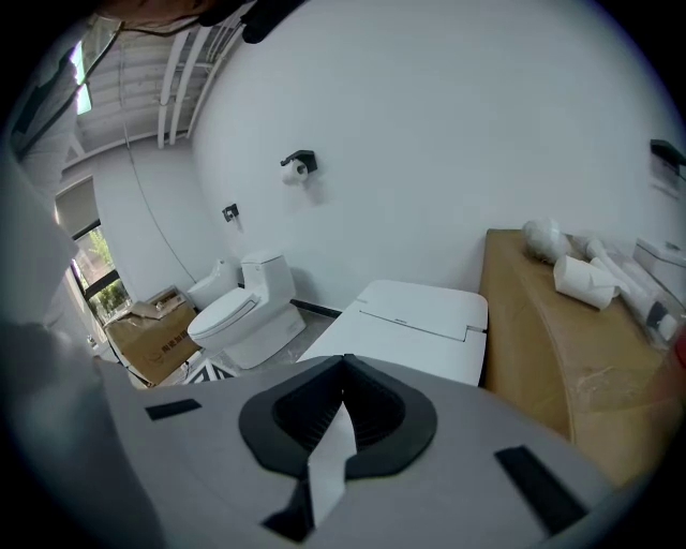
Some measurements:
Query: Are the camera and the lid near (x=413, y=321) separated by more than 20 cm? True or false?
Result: True.
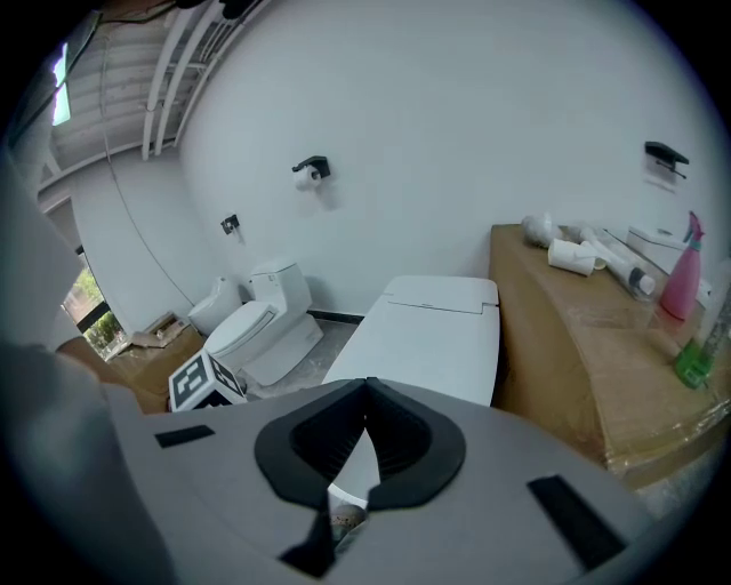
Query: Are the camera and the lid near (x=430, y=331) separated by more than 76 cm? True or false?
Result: False.
